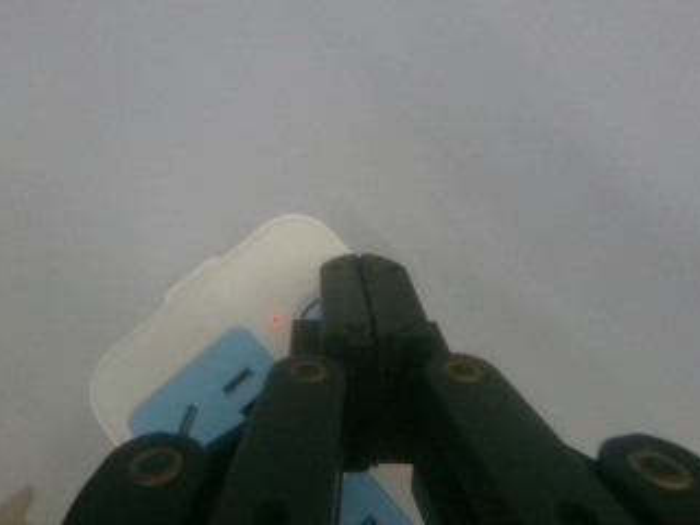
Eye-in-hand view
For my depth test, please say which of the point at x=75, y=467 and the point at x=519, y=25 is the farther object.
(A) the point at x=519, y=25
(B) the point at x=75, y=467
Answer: A
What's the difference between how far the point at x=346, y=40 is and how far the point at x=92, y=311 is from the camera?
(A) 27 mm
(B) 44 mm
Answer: A
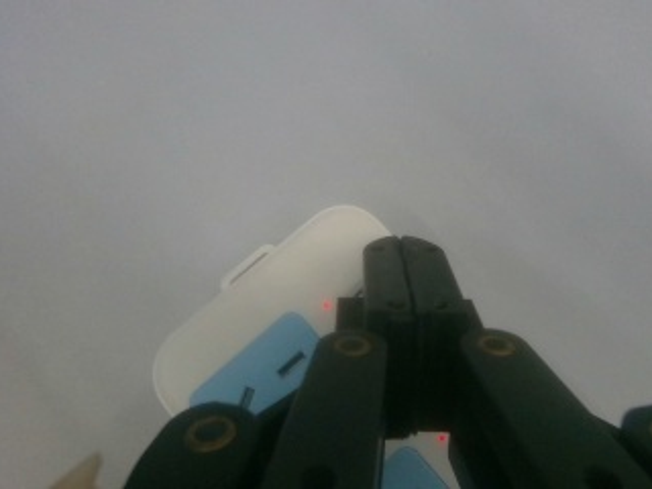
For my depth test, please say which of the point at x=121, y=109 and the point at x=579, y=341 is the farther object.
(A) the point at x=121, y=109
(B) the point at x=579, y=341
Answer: A
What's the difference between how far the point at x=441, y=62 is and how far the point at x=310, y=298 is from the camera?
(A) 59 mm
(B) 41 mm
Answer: B
